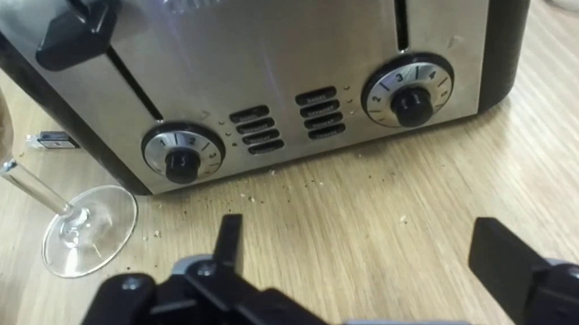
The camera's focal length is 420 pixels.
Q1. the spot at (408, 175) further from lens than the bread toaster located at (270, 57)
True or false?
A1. true

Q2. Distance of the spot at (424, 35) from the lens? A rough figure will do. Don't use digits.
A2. two hundred eleven millimetres

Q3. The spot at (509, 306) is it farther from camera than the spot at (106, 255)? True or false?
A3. false

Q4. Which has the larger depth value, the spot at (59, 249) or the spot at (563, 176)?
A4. the spot at (59, 249)

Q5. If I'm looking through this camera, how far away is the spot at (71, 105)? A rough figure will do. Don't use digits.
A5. two hundred eighteen millimetres

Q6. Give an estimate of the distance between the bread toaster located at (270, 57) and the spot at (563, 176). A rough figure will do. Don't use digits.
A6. one hundred seventy-five millimetres

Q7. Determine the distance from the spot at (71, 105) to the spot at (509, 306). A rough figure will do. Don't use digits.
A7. two hundred sixteen millimetres

